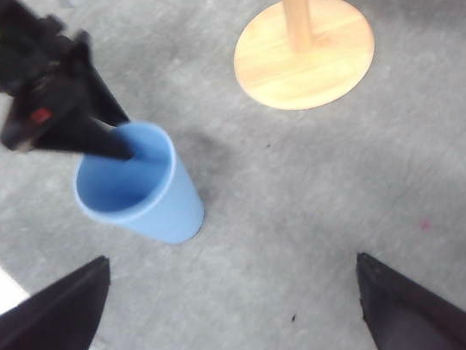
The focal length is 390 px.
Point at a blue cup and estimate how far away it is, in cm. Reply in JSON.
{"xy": [127, 184], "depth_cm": 32.8}
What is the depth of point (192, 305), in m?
0.345
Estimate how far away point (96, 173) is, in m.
0.301
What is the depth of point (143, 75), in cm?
47.9
